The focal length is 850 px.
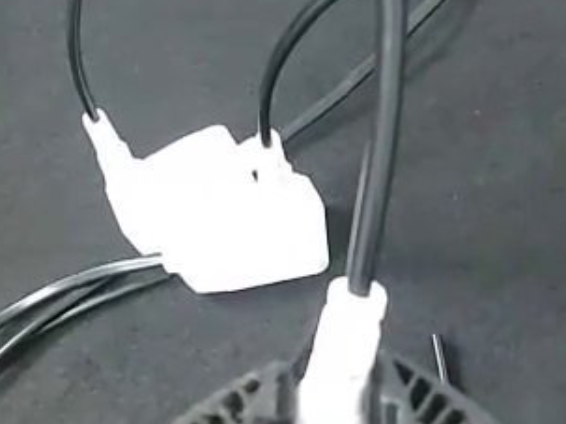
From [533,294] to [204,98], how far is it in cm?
16.0

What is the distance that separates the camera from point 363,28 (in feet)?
1.105

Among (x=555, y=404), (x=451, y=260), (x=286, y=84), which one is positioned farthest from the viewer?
(x=286, y=84)

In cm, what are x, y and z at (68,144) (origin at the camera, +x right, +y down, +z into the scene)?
(-8.7, -2.7, 36.0)

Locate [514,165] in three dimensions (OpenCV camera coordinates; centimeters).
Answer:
(7.7, -1.6, 27.8)

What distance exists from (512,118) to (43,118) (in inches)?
7.80

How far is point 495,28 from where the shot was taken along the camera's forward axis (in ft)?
1.028

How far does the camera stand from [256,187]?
0.302m

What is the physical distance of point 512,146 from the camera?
11.12 inches

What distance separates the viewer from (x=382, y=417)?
4.76 inches

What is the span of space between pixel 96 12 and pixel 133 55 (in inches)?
1.56

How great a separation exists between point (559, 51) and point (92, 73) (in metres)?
0.197

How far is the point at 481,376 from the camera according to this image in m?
0.243

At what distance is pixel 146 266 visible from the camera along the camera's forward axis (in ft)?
0.991

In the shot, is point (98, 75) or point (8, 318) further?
point (98, 75)

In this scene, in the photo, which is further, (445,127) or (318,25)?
(318,25)

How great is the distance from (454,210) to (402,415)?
0.170 metres

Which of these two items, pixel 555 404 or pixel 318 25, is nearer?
pixel 555 404

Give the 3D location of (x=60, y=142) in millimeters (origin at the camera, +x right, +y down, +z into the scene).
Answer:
(-91, -28, 362)

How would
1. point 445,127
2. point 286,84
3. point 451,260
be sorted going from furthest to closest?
point 286,84 → point 445,127 → point 451,260

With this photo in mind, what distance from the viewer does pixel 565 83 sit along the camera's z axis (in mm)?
289

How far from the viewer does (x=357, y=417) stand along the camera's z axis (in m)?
0.126
